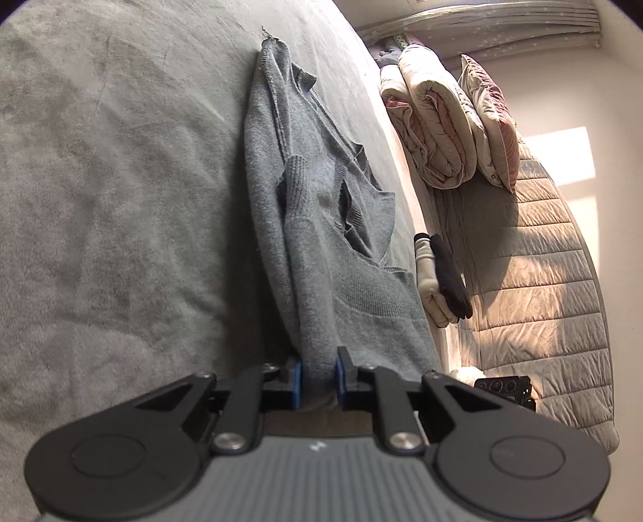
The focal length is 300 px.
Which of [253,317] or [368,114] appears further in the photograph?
[368,114]

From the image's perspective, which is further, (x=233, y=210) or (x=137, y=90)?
(x=233, y=210)

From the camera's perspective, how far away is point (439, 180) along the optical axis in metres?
1.099

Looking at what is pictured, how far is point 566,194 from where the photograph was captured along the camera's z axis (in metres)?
1.038

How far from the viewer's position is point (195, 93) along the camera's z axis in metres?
0.171

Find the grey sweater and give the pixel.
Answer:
(321, 225)

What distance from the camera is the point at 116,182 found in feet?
0.383

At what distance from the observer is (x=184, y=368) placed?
0.134m

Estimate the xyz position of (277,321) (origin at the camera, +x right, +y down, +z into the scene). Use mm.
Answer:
(-26, 26, 203)

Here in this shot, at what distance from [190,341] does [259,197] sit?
3.57 inches

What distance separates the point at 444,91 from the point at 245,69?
877 mm

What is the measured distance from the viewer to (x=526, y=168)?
1.126 meters

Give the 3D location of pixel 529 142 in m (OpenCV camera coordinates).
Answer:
(1.201, -0.799, 1.246)

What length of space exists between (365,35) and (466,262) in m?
1.779

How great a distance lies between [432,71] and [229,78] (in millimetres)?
990

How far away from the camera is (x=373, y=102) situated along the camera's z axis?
730mm

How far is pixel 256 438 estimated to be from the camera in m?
0.062
